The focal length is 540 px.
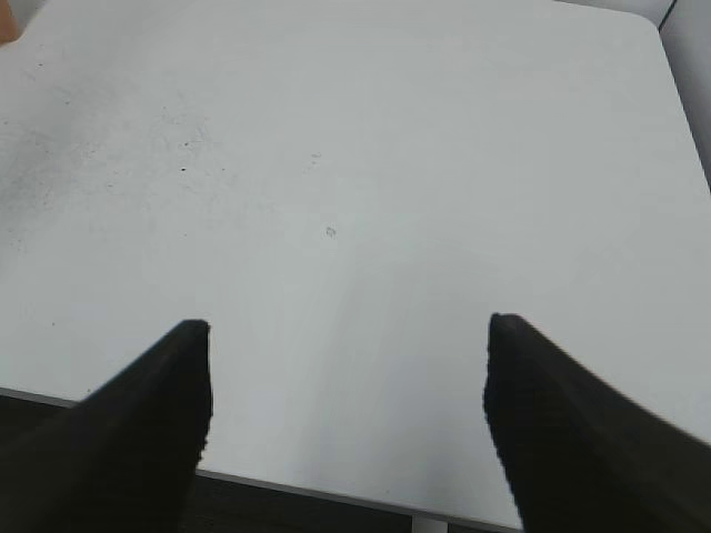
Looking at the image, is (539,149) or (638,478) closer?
(638,478)

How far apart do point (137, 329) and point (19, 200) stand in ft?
0.492

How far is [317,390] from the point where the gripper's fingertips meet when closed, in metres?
0.241

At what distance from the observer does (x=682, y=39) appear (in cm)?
62.1

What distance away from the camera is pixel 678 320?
0.406 m

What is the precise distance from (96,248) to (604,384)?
384 mm

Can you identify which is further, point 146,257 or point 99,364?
point 146,257

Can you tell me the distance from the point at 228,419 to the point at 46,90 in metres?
0.345

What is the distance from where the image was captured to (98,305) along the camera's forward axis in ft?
1.217

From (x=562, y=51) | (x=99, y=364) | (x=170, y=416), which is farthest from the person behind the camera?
(x=562, y=51)

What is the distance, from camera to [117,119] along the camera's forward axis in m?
0.471

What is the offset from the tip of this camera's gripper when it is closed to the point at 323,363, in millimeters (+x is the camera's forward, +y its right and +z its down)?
(241, -22, 52)

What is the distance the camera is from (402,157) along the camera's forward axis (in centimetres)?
47.7

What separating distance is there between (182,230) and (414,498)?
0.810 feet

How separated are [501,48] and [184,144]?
344 mm

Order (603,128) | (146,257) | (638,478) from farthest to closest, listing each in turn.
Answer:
(603,128) > (146,257) > (638,478)

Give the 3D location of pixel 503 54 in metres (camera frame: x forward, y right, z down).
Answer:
(0.575, 0.153, -0.201)

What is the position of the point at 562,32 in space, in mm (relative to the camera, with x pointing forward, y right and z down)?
(608, 226, -237)

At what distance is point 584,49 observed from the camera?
1.947 ft

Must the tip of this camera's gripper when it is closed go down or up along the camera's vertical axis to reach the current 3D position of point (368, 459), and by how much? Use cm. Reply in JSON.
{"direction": "down", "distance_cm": 10.3}

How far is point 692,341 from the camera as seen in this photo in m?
0.397

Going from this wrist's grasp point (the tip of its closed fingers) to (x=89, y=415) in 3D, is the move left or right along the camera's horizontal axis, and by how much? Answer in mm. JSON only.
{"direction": "left", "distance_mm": 38}

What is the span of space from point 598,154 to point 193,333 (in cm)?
47.7

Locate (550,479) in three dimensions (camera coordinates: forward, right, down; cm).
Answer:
(8.9, 3.1, 3.8)

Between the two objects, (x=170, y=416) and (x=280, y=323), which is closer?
(x=170, y=416)

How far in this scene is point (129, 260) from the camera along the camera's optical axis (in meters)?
0.393

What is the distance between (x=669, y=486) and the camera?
62 millimetres
